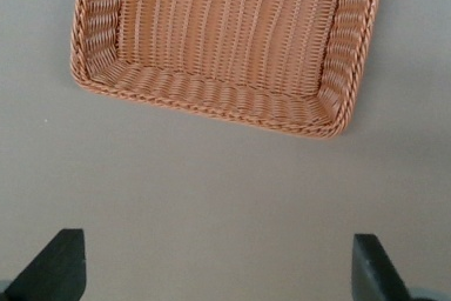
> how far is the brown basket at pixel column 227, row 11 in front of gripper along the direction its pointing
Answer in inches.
17.0 inches in the pointing direction.
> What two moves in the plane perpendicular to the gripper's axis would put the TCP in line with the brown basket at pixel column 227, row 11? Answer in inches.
Move the gripper 0.7 inches to the left and 4.8 inches up.
